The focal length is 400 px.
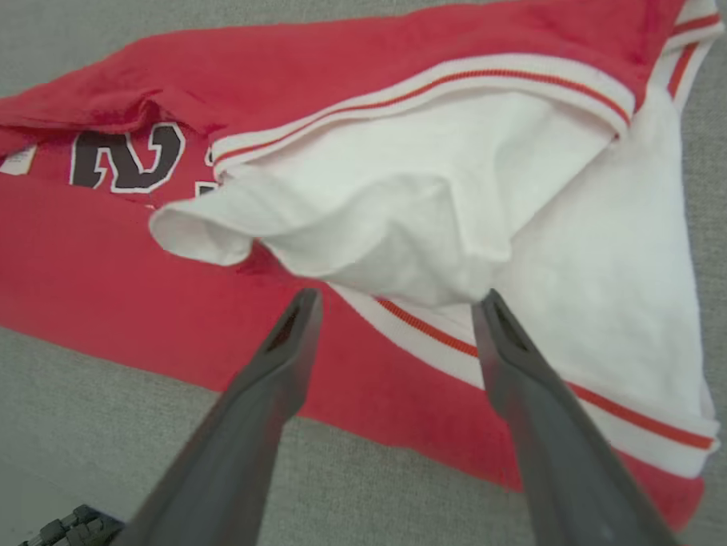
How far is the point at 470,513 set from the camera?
13.1 centimetres

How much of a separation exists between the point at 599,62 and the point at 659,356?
91mm

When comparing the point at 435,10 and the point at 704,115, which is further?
the point at 435,10

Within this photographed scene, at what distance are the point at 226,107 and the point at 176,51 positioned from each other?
0.04 metres

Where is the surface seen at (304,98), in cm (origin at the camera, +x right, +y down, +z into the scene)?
(-2.4, -7.0, 15.9)

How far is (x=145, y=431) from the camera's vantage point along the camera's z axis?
0.588ft

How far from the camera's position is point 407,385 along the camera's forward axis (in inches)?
5.54

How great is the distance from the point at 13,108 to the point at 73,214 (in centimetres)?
8.4

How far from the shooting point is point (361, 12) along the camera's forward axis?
0.587 feet

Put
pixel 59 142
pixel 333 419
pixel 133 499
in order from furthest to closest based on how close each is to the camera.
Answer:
pixel 59 142 → pixel 133 499 → pixel 333 419

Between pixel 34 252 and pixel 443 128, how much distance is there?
0.738 feet

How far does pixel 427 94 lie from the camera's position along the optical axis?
130 mm

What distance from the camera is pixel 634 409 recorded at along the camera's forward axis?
0.11 meters

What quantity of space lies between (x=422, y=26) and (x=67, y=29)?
247 millimetres

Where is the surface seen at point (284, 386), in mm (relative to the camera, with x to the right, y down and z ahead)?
(-16, 23, 80)

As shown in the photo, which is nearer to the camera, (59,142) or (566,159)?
(566,159)

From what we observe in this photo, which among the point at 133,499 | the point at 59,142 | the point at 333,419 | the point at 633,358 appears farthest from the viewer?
the point at 59,142

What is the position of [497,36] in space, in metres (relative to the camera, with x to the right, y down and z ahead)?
(0.044, -0.077, 0.125)

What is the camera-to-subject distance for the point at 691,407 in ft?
0.36

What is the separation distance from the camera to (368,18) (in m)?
0.18

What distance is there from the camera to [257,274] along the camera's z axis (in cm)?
16.8

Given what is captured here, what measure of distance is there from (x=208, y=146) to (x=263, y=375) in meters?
0.14
